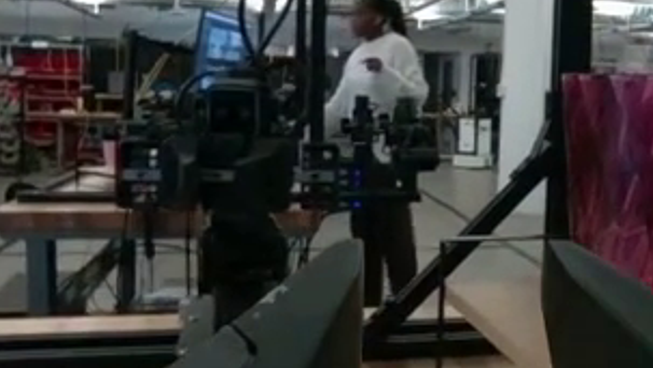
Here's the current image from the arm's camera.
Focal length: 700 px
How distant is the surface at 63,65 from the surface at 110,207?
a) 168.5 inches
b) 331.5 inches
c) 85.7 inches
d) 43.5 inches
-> a
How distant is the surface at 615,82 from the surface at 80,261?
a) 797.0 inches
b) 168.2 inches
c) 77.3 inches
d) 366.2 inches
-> c
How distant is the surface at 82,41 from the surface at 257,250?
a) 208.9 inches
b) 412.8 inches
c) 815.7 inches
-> a
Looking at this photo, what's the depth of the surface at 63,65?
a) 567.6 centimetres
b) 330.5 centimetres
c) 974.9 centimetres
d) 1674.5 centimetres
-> a
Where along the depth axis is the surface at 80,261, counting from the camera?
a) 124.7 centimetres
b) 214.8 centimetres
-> b
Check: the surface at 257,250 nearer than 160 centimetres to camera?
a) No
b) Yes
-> b
